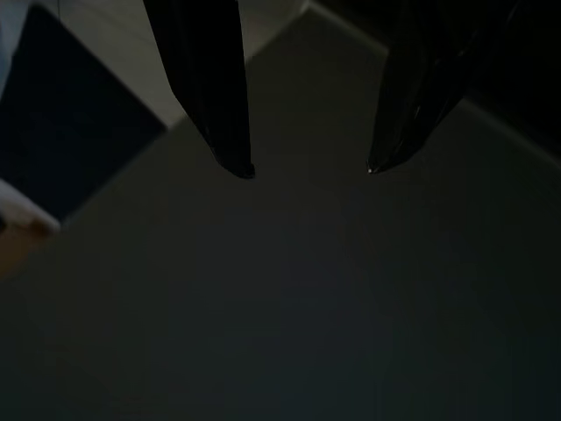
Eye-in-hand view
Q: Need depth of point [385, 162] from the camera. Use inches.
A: 3.8 inches
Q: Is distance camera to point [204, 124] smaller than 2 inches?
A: no
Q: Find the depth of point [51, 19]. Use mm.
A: 890 millimetres
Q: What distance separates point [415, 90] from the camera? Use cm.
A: 7.4 centimetres
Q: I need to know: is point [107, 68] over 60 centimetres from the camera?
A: yes
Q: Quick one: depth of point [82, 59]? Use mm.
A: 929 millimetres
